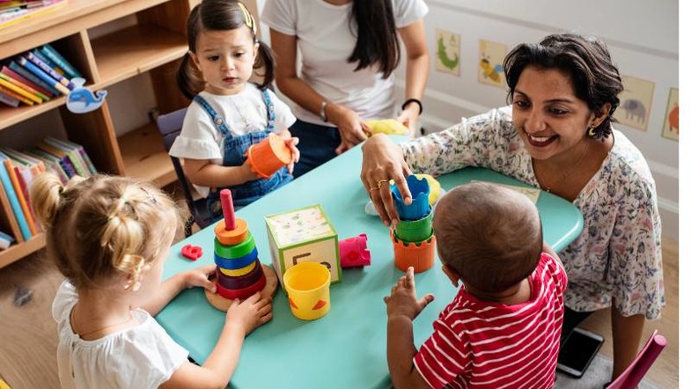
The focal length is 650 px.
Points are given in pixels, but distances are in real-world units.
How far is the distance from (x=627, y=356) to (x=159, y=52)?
210cm

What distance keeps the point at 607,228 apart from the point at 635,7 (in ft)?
3.51

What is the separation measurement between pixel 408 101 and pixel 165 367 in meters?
1.50

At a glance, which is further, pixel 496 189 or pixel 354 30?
pixel 354 30

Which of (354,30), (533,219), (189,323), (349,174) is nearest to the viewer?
(533,219)

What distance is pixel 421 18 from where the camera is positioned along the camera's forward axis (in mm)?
2344

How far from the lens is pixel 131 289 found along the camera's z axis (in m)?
1.21

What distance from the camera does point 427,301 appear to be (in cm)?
128

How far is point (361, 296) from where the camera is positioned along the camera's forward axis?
1336 mm

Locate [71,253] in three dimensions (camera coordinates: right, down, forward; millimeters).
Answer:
(-487, 106, 1164)

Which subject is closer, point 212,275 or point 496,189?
point 496,189

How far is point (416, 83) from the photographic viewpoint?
8.11ft

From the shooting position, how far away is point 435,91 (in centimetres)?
319

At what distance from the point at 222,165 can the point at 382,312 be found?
0.84m

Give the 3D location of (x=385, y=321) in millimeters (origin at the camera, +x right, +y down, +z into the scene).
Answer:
(79, 247, 1271)

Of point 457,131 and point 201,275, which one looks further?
point 457,131

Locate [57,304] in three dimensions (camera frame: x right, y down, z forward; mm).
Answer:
(-590, 227, 1342)

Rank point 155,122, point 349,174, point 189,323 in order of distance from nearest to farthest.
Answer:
point 189,323 < point 349,174 < point 155,122

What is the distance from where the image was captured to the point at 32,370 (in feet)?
7.21

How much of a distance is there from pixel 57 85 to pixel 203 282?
4.71 feet

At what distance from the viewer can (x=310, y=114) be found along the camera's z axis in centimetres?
240

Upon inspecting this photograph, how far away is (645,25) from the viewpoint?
90.0 inches

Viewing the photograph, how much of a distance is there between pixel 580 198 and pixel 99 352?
1.13m
